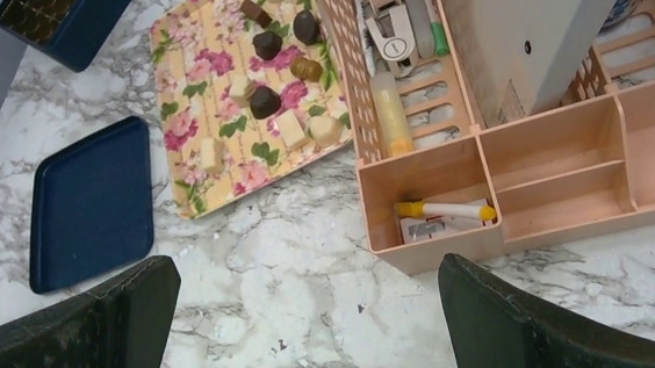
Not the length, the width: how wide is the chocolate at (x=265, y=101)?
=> 2.8 centimeters
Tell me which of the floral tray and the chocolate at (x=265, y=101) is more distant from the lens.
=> the floral tray
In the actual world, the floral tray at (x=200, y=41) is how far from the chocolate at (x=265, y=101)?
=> 16.2 centimeters
